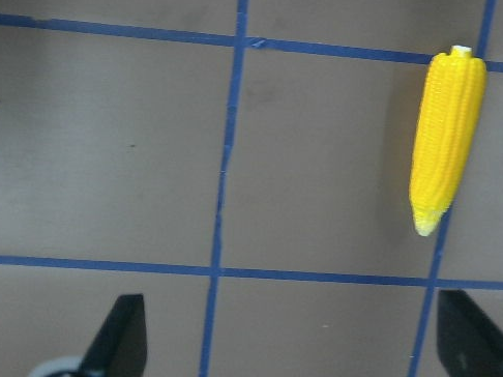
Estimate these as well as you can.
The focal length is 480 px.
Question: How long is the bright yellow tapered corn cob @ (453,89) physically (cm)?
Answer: Around 18.9 cm long.

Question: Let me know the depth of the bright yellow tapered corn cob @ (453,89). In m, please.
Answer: The bright yellow tapered corn cob @ (453,89) sits about 0.431 m away.

